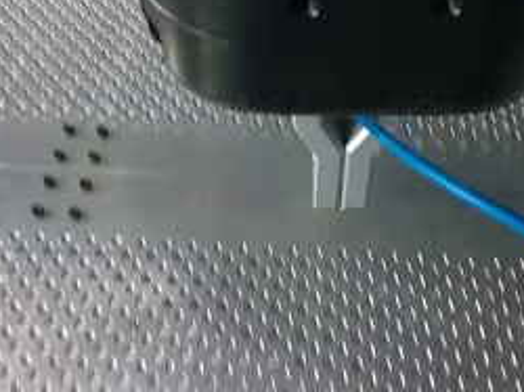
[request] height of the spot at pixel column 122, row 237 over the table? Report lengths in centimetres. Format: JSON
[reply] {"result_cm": 0.0}
